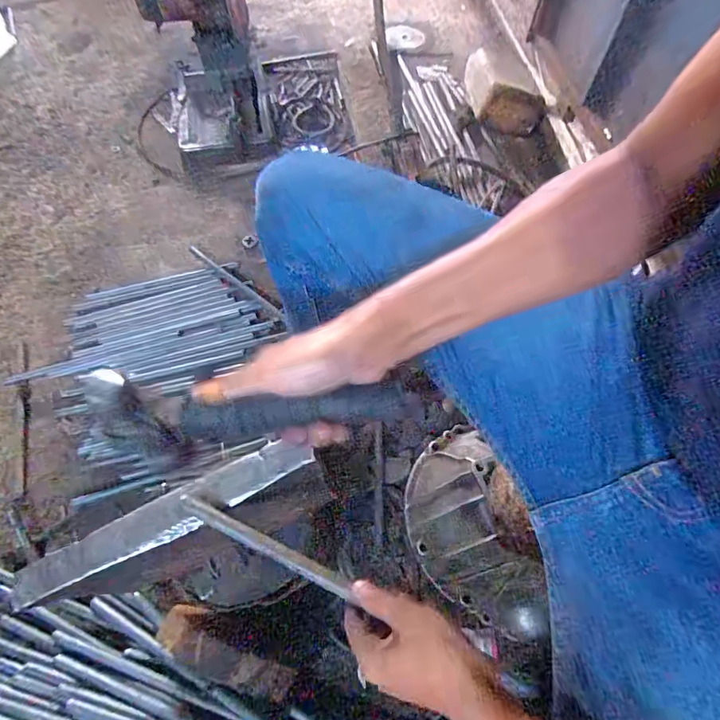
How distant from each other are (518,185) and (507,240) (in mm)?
1031

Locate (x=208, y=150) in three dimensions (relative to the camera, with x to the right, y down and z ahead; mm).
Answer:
(-404, -559, 1204)

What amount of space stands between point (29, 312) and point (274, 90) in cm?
92.1

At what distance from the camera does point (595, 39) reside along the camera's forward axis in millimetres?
1466

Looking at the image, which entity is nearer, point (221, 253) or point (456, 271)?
point (456, 271)

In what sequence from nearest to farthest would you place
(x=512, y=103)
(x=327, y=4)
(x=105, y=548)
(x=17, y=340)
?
(x=105, y=548) < (x=17, y=340) < (x=512, y=103) < (x=327, y=4)

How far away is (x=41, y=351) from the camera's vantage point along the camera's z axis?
94.2 cm

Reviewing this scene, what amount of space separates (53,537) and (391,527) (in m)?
0.557

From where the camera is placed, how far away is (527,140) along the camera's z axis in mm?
1231

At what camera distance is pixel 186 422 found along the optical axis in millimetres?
327

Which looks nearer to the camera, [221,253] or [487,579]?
[487,579]

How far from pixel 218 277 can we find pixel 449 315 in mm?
815

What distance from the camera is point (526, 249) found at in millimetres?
320

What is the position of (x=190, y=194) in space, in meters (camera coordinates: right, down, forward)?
(-0.439, -0.428, 1.172)

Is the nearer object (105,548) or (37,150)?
(105,548)

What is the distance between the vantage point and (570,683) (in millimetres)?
291

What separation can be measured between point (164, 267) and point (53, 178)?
50.8 cm

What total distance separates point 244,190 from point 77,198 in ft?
1.486

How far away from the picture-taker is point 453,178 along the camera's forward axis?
46.71 inches

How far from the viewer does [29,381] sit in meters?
0.885

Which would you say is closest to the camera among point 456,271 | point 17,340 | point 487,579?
point 456,271

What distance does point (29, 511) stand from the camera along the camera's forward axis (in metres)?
0.762

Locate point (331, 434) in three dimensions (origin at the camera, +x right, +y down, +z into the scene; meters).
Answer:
(-0.020, 0.054, 0.326)
